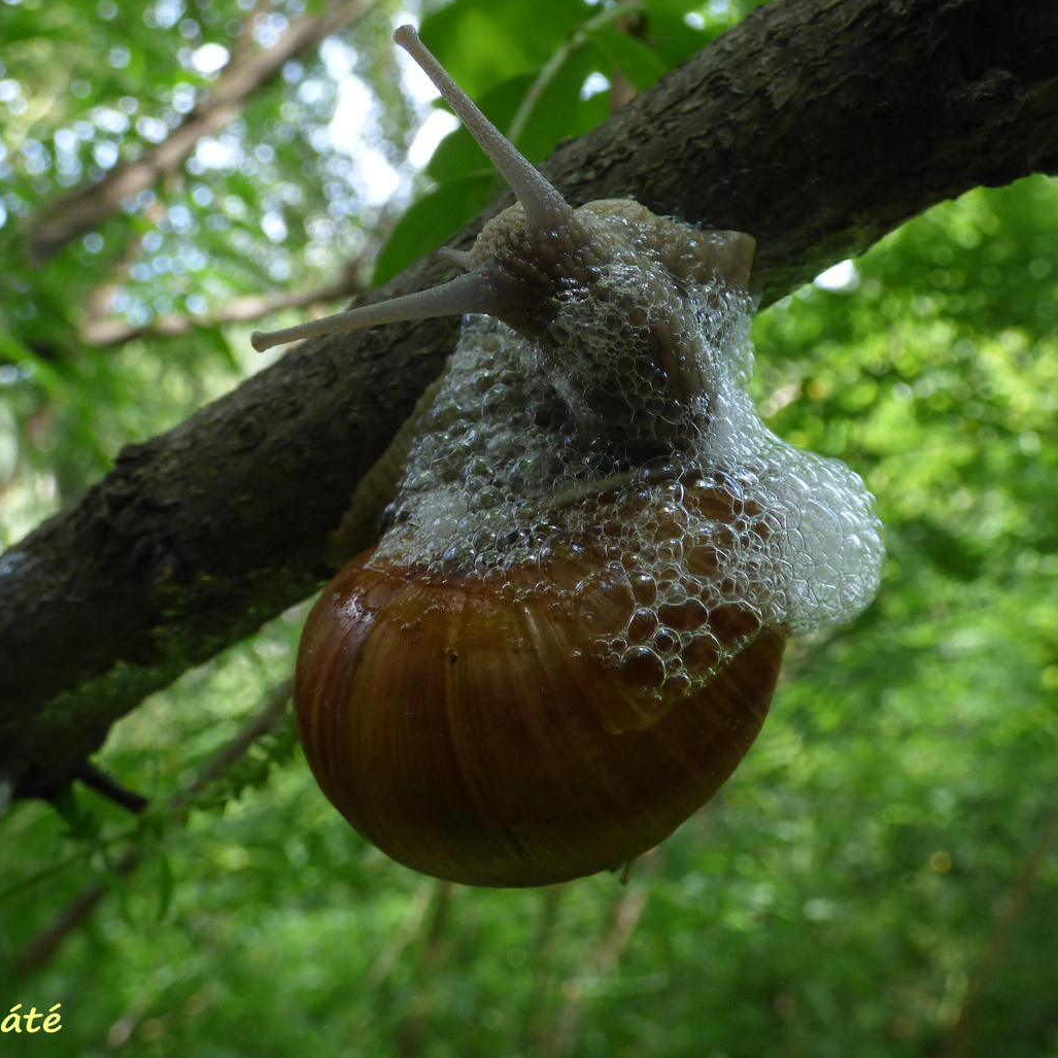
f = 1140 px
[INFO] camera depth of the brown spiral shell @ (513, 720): 8.3 centimetres.
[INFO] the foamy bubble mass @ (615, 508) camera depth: 9.5 centimetres.
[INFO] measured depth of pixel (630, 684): 8.5 centimetres.
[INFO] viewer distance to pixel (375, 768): 8.6 centimetres.
